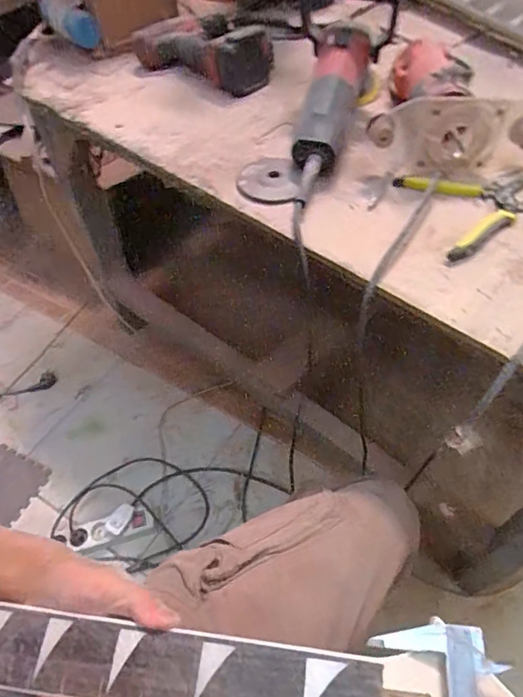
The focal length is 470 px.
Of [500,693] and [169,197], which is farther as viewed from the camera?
[169,197]

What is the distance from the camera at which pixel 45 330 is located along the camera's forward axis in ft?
4.532

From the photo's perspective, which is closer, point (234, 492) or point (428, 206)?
point (428, 206)

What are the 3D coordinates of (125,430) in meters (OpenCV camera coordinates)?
(-0.336, 0.203, 1.171)

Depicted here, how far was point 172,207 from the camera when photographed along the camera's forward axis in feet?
4.064

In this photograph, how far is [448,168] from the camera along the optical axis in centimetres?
55.4

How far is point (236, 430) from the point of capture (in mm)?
1154

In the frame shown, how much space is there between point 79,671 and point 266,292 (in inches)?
38.89

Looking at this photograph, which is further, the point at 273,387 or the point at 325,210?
the point at 273,387

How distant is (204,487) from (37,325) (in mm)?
722

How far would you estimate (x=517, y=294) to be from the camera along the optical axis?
0.449 meters

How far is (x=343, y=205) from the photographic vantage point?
20.97 inches

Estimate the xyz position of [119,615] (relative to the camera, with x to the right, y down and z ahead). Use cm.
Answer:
(-9.8, 18.3, 32.2)

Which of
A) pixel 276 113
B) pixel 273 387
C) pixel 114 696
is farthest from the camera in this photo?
pixel 273 387

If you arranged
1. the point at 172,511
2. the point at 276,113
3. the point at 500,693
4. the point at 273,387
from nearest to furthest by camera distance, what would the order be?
1. the point at 500,693
2. the point at 276,113
3. the point at 172,511
4. the point at 273,387

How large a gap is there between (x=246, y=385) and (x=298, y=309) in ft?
0.765

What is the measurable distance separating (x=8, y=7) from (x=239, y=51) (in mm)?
931

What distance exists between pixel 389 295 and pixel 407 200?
133 millimetres

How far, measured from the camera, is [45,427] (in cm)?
119.9

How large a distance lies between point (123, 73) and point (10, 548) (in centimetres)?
72.3

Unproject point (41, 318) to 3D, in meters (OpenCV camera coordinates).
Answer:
(-0.648, -0.089, 1.417)

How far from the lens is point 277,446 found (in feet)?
3.620

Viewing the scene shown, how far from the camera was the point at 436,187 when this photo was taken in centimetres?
52.5
